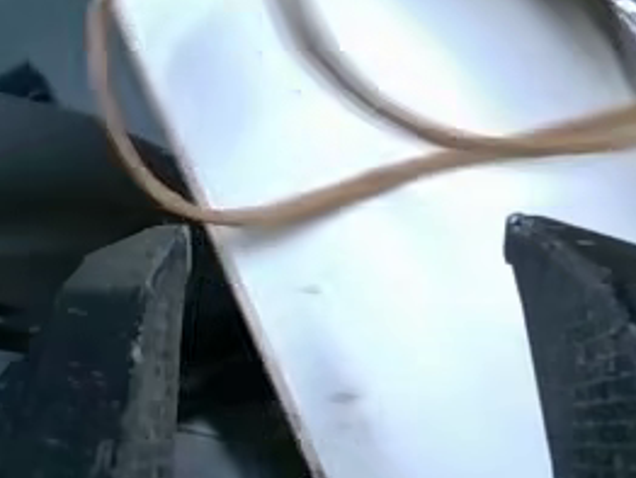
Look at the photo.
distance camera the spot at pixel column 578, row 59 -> 193mm
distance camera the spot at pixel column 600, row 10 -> 196mm
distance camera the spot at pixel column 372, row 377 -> 175mm
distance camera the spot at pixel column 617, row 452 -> 77mm
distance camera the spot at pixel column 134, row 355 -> 73mm
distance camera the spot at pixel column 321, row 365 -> 177mm
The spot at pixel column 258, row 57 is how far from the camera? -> 206mm
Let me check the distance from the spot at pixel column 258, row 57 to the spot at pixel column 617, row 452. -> 145mm
